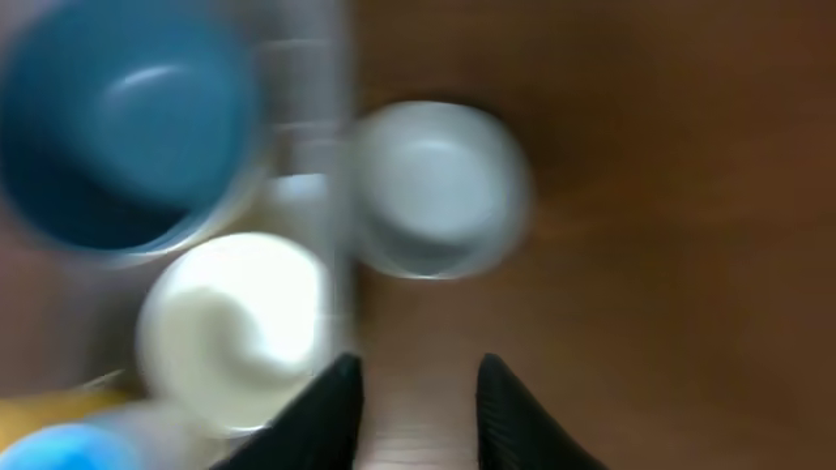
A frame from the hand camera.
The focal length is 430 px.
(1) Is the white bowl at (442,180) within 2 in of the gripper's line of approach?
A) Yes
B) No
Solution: A
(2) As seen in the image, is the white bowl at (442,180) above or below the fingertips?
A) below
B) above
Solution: B
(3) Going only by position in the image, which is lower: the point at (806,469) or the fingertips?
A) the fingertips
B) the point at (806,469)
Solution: B
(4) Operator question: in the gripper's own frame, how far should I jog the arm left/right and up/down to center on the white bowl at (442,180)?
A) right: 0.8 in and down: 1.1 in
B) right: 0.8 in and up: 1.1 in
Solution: A
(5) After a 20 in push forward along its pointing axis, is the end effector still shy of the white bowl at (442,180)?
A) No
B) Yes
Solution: A
